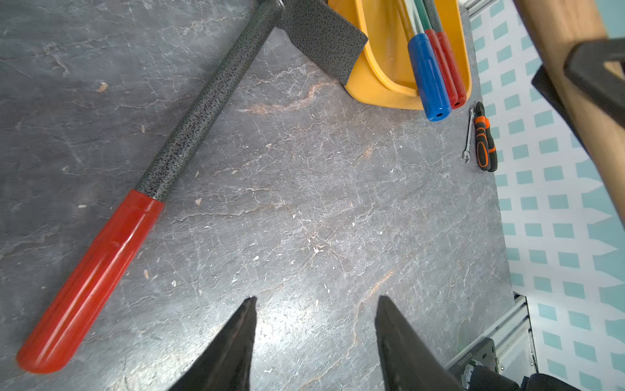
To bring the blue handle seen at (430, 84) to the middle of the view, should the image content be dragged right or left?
left
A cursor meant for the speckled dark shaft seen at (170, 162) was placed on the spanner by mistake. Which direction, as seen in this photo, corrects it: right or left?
left
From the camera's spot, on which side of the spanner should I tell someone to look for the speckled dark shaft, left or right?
left
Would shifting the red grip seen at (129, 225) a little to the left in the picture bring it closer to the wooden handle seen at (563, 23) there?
no
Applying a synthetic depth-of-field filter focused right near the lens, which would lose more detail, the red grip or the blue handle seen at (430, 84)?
the blue handle
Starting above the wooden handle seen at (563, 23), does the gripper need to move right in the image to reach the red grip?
no
